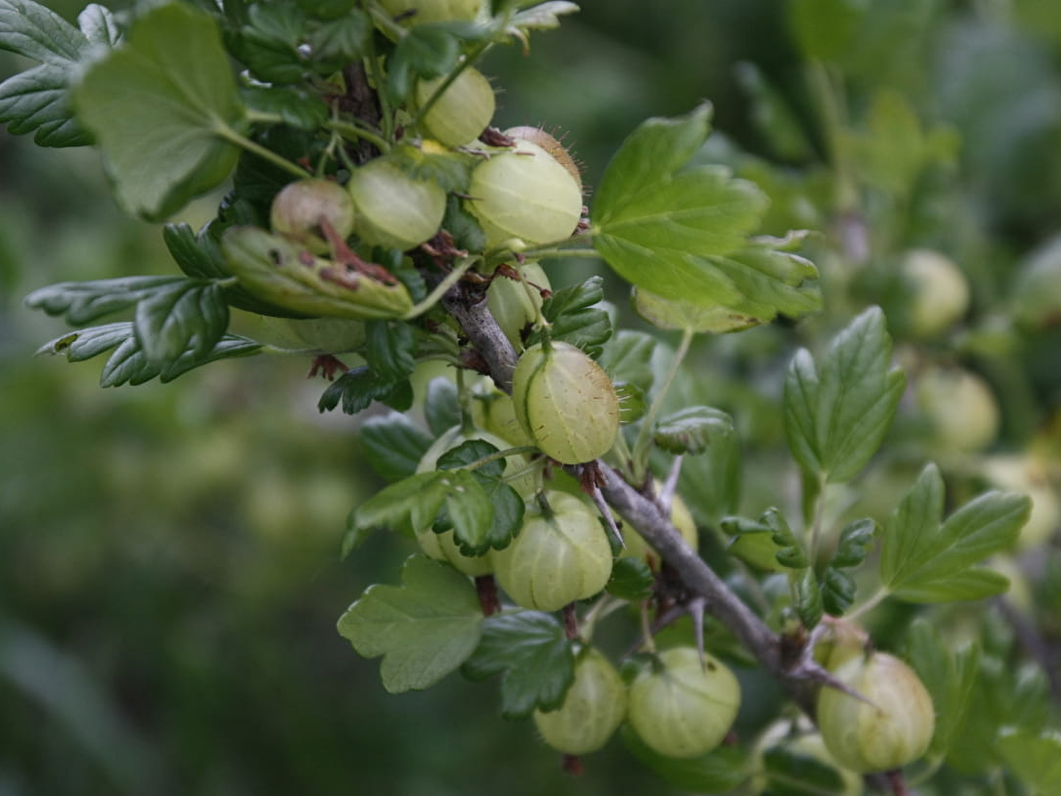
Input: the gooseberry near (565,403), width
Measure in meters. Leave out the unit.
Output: 0.013
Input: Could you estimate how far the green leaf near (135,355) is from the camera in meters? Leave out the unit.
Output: 0.233
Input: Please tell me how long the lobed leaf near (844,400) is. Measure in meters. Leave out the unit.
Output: 0.026
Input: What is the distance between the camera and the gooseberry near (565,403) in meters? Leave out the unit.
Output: 0.222
